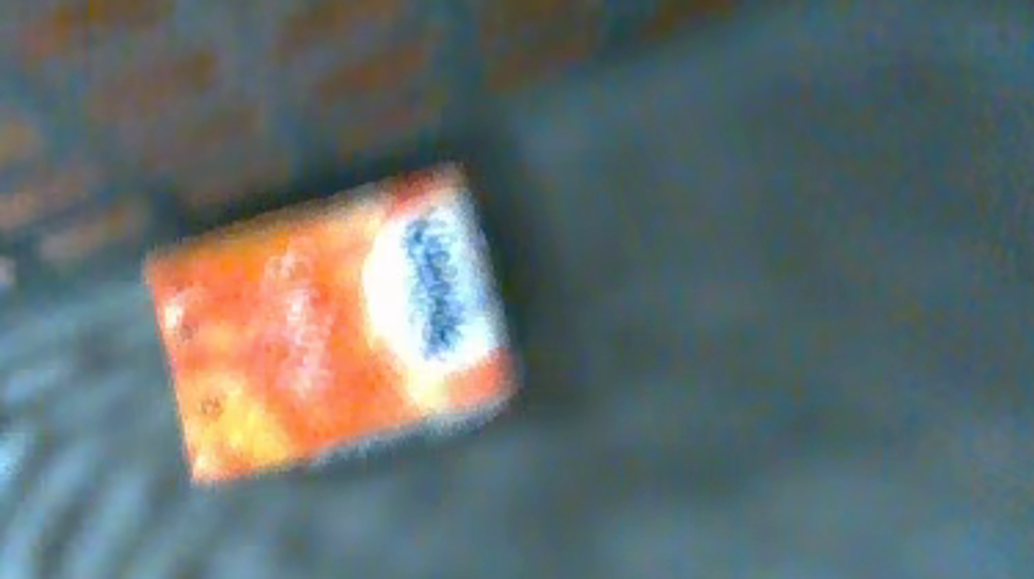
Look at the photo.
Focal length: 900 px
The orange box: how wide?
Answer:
2.9 inches.
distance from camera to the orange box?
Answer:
7.8 inches.
